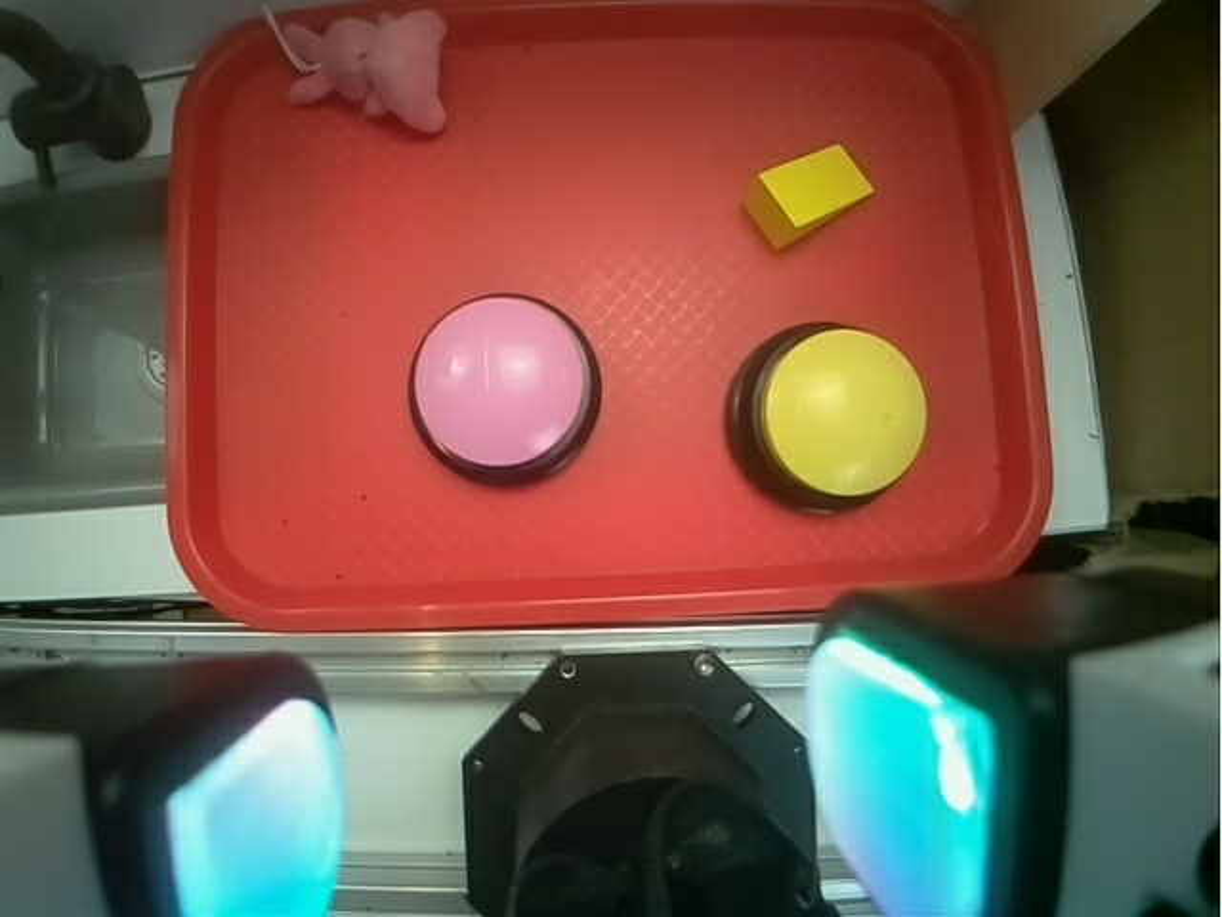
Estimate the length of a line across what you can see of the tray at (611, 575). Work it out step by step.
Real size ≈ 43.2 cm
Edge pixels: (169, 320), (1033, 302)
Size in pixels = √((1033 − 169)² + (320 − 302)²) = 864 px
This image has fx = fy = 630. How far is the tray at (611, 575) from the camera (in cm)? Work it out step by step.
Depth = focal length × real size / size in pixels = 630 × 43.2 / 864 = 31.5 cm
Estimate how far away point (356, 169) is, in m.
0.322
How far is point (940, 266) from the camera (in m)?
0.315
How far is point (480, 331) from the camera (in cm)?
28.7
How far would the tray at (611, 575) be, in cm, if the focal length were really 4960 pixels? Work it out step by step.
Depth = focal length × real size / size in pixels = 4960 × 43.2 / 864 = 248.0 cm
